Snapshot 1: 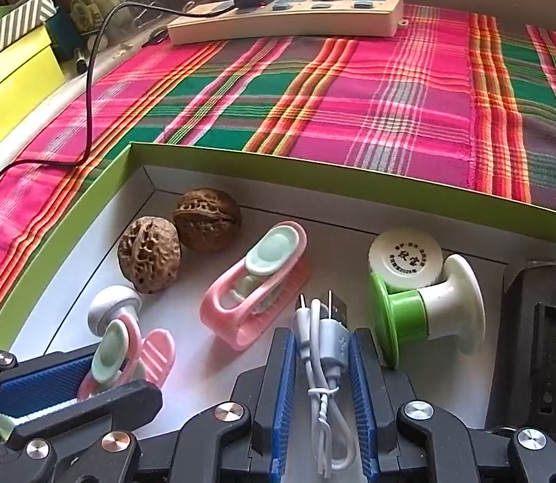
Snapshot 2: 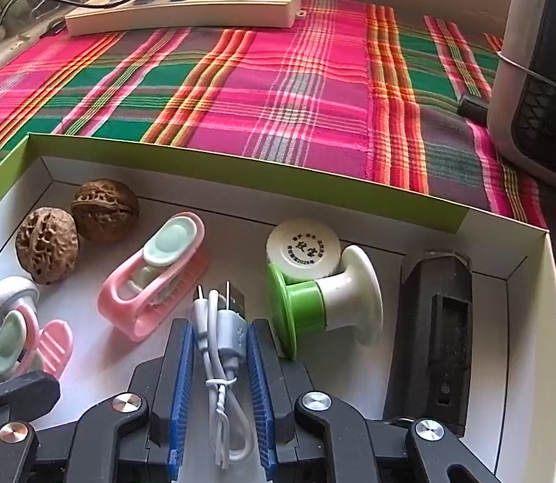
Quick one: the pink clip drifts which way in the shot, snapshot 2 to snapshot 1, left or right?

right

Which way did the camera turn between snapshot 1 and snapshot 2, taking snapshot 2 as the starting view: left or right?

left

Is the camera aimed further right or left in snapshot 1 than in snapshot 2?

left

